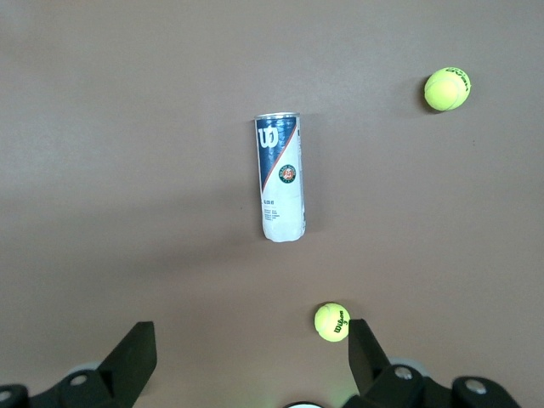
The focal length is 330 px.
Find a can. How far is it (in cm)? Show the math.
Pixel: (276, 129)
Edge pixels: (277, 113), (284, 240)
Apparent size = √((284 - 277)² + (240 - 113)²) = 127 px
Real size ≈ 20.5 cm
Distance from the camera = focal length × real size / apparent size = 330 × 20.5 / 127 = 53.3 cm
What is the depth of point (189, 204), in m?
0.605
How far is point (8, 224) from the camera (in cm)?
61.8
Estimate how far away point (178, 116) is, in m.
0.571
